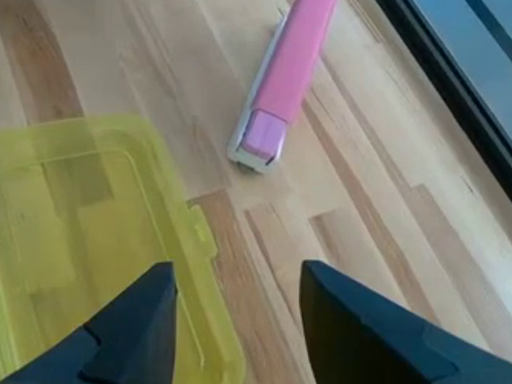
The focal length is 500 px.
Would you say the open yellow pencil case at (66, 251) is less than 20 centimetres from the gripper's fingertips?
nope
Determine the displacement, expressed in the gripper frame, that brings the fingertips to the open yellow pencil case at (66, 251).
left: 10.3 centimetres, down: 10.2 centimetres and forward: 21.6 centimetres
